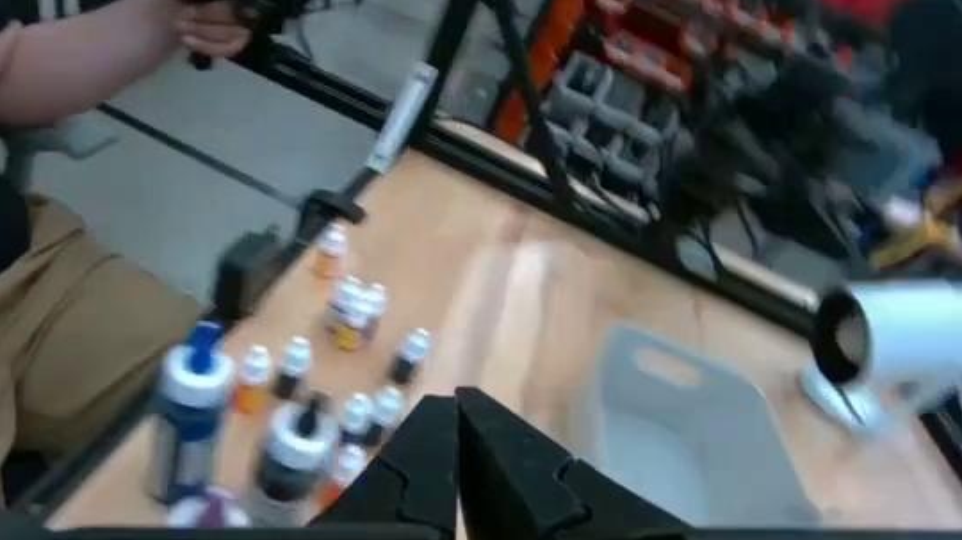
Query: If the gripper visits the blue-tipped bottle at (195,385) and then comes home, is the homeward part of the trip rightward as seen from the wrist camera?
Result: yes
Query: To keep the blue-tipped bottle at (195,385) in the shot while discarding one half, left or right, which half goes?
Result: right
